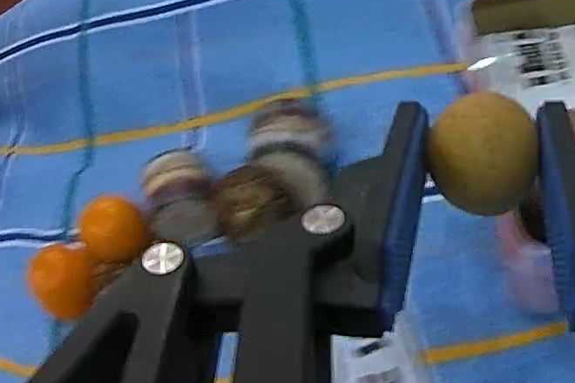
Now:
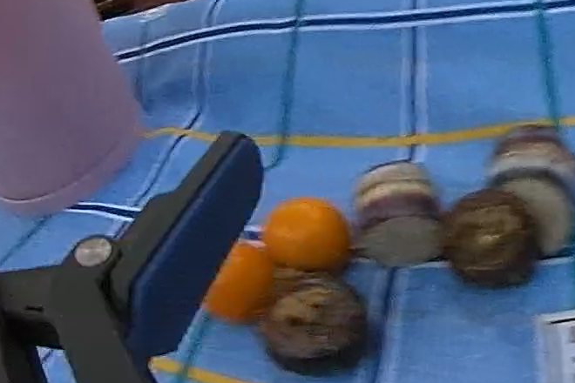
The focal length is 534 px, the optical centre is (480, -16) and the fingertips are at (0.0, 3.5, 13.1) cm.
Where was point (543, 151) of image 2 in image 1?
[287, 123]
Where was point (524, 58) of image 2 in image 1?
[282, 30]
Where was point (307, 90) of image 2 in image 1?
[104, 90]
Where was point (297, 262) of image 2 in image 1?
[109, 256]
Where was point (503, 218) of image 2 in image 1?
[256, 193]
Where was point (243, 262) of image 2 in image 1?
[69, 264]
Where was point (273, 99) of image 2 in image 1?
[76, 104]
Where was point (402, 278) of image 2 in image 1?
[197, 256]
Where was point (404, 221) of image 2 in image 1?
[183, 205]
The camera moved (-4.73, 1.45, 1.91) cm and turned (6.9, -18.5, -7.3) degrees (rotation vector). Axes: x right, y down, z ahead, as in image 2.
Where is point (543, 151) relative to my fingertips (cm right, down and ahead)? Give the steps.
In image 1: (287, 123)
Lens distortion: too large to triangulate
Estimated depth ~ 21.3 cm
Right of the camera ~ 2.6 cm
Down from the camera ~ 6.9 cm
From the fingertips = (right, down, depth) - fingertips = (2.6, 6.9, 21.3) - (0.0, 3.5, 13.1) = (2.6, 3.4, 8.2) cm
Would closing now pinch that exact spot? no
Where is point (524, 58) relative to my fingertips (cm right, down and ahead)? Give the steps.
In image 1: (282, 30)
Lens distortion: too large to triangulate
Estimated depth ~ 30.4 cm
Right of the camera = (x - centre x) * depth / focal length = (524 - 480) * 30.4 / 534 = 2.5 cm
Down from the camera = (y - centre y) * depth / focal length = (58 - (-16)) * 30.4 / 534 = 4.2 cm
From the fingertips = (right, down, depth) - fingertips = (2.5, 4.2, 30.4) - (0.0, 3.5, 13.1) = (2.5, 0.7, 17.3) cm
Would closing now pinch that exact spot? no
